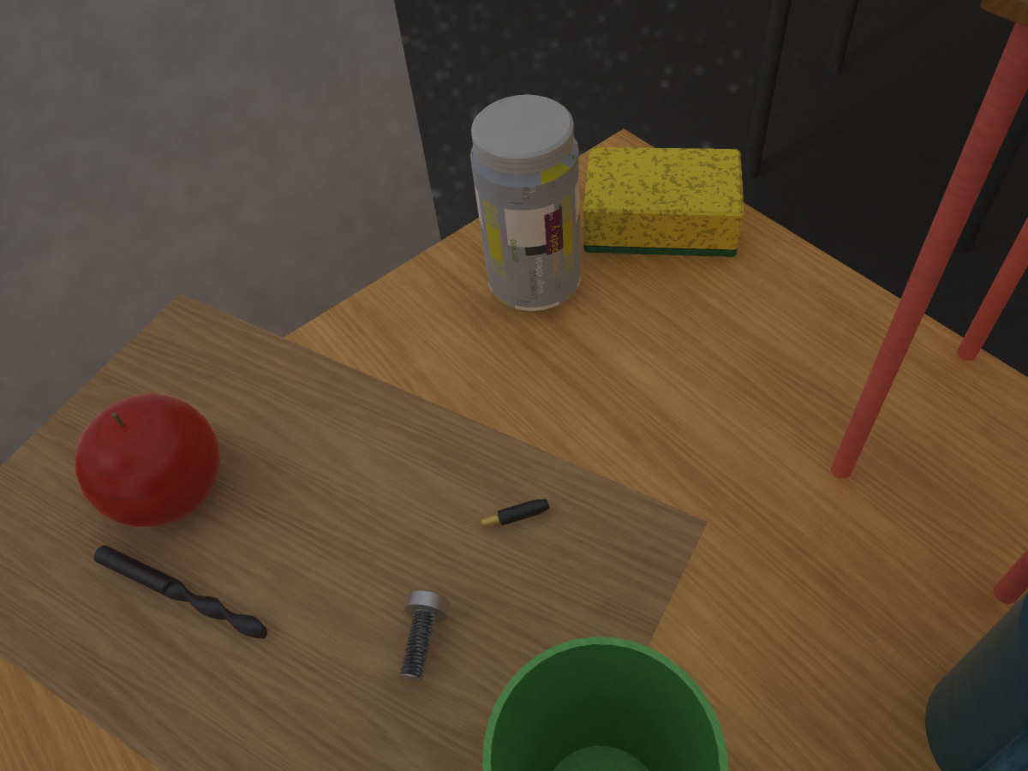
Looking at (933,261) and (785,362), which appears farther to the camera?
(785,362)

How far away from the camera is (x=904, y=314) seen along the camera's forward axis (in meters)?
0.378

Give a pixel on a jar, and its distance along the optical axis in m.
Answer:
(528, 200), 0.497 m

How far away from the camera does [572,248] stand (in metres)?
0.547

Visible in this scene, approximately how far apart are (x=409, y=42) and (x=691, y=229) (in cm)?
154.9

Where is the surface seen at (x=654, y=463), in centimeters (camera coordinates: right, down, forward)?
(8.2, 4.6, 50.1)

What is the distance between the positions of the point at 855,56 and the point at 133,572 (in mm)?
1772

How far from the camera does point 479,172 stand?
49.9cm

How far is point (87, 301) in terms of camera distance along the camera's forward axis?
87.4 centimetres

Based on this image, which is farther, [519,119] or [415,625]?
[519,119]

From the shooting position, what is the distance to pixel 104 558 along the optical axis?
47.9cm

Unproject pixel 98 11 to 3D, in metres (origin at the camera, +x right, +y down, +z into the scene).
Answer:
(-0.350, -0.314, 0.719)

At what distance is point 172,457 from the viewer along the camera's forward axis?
0.459 meters

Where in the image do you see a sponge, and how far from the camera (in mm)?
[663,201], 577 mm

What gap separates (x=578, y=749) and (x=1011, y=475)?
0.286 m

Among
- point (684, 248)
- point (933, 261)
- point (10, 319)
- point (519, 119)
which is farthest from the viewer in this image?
point (10, 319)

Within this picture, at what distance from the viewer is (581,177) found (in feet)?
2.167

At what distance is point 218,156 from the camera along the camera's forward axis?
87.2 cm

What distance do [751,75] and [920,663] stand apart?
5.147ft
